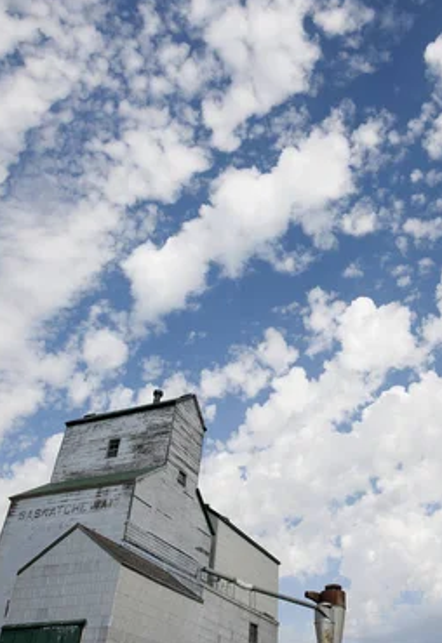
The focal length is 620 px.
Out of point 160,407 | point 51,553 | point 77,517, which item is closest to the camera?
point 51,553

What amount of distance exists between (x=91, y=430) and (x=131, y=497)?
6794 mm

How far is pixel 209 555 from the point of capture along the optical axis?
30.1m

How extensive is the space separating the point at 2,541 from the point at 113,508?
5.21 metres

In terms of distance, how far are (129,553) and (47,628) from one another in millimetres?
4251

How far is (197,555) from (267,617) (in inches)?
290

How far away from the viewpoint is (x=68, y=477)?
29.2m

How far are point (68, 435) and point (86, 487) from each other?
5.57m

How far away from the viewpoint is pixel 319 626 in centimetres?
2947

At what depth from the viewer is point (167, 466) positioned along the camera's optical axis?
90.3 feet

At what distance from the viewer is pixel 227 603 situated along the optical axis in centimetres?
2843

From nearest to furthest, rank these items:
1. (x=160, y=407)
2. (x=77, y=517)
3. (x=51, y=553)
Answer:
(x=51, y=553) → (x=77, y=517) → (x=160, y=407)

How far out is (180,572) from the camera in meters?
26.8

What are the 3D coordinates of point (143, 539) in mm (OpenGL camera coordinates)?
(-3126, -8939, -24596)

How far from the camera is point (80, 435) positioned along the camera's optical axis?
30.5m

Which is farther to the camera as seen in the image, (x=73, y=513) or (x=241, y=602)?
(x=241, y=602)

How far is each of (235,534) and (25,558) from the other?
1232cm

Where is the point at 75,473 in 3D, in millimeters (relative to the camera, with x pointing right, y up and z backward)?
(-6798, -7331, -29182)

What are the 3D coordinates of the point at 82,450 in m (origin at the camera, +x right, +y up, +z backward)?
(-6.61, -6.41, -29.92)

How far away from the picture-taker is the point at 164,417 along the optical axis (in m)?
29.2

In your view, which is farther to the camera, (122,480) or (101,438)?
(101,438)

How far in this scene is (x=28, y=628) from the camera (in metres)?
19.4

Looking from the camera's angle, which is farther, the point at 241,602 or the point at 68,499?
the point at 241,602
